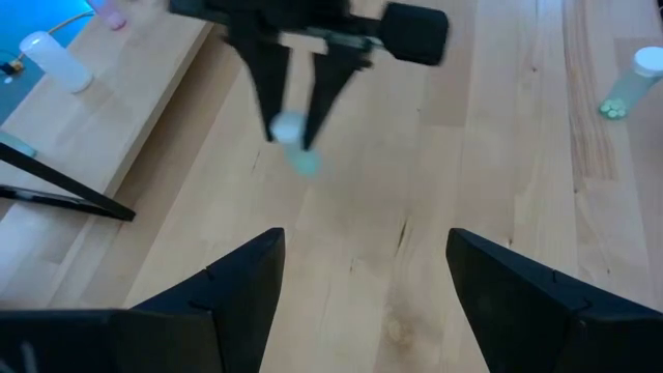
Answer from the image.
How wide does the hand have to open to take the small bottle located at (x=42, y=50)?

Looks like 0.035 meters.

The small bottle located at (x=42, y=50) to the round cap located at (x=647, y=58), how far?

Somewhere around 0.579 meters.

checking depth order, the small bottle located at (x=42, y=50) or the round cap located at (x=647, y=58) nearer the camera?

Closer: the round cap

